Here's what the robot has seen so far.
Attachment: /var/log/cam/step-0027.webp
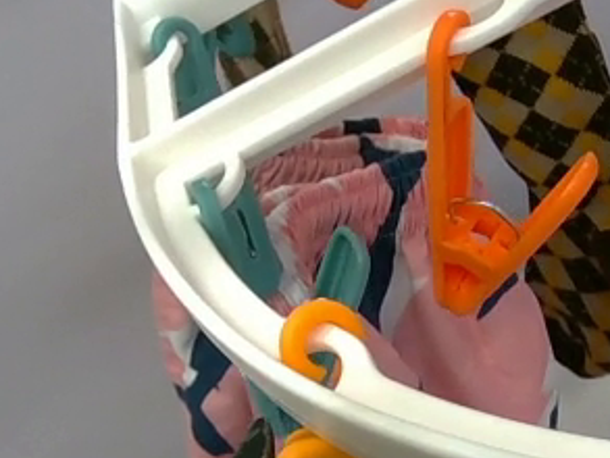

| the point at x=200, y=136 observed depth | 15.7 centimetres |
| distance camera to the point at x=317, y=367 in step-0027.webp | 11.4 centimetres |
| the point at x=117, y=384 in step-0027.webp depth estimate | 59.8 centimetres |
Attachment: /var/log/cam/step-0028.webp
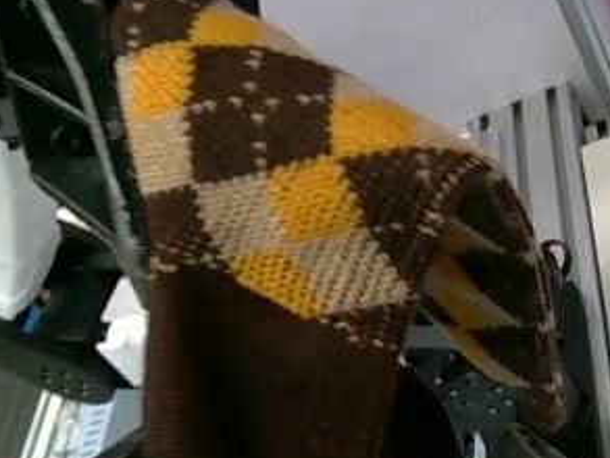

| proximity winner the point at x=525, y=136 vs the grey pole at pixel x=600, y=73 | the grey pole at pixel x=600, y=73 |
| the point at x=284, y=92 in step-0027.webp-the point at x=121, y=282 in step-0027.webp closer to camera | the point at x=284, y=92 in step-0027.webp |
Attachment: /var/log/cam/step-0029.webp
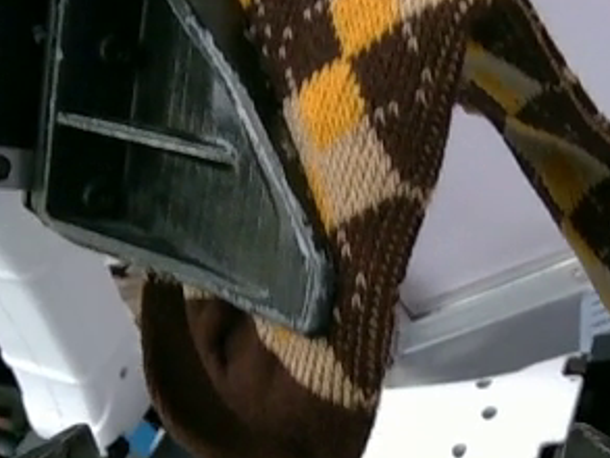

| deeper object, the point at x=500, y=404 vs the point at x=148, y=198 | the point at x=500, y=404 |
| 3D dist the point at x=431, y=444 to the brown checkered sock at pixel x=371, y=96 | 23.3 centimetres |
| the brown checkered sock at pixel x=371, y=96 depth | 12.1 centimetres |
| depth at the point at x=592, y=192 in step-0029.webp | 15.2 centimetres |
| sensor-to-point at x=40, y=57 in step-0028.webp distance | 18.7 centimetres |
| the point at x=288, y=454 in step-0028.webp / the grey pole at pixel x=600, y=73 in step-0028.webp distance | 28.3 centimetres |
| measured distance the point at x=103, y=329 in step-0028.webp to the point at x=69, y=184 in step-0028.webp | 31.7 centimetres |
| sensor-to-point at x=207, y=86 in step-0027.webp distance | 18.9 centimetres |
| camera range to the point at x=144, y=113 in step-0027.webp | 17.3 centimetres |
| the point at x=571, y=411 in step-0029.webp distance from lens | 29.2 centimetres |
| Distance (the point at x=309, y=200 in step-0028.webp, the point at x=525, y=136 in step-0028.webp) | 58.8 centimetres |
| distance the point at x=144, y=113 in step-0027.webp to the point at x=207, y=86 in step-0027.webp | 2.1 centimetres |
